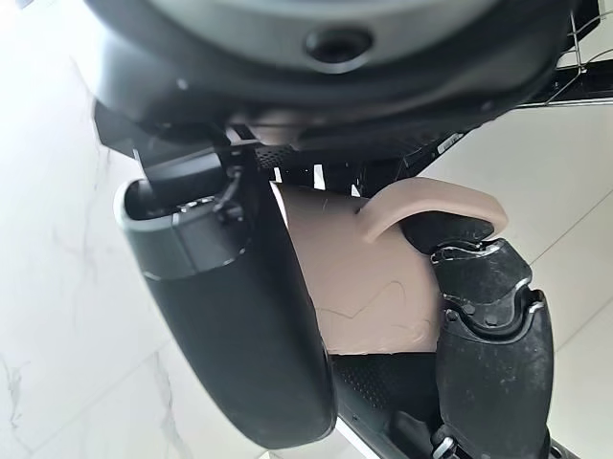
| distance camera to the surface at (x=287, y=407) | 3.1 in |
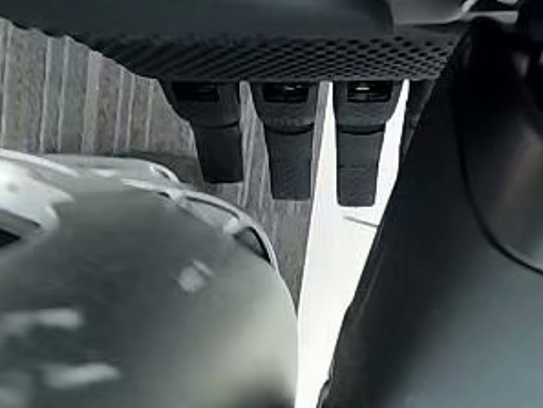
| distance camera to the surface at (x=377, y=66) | 4.0 in |
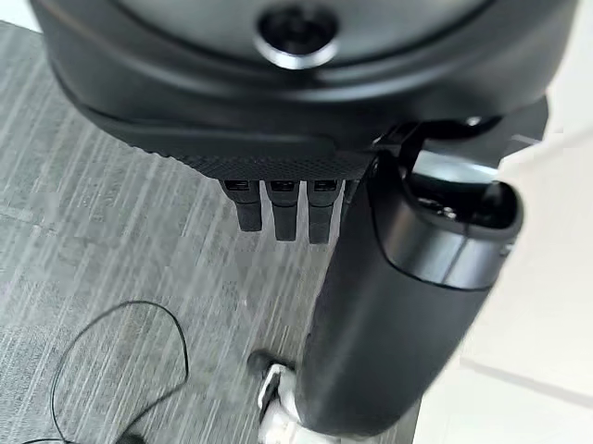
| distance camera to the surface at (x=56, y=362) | 22.5 in |
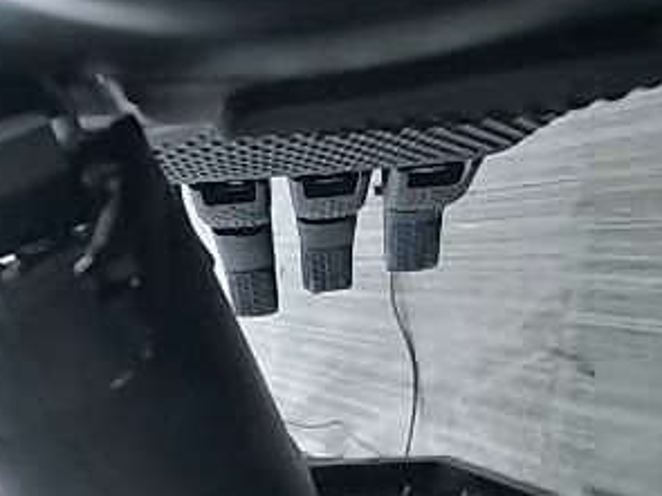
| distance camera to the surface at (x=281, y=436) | 2.9 in |
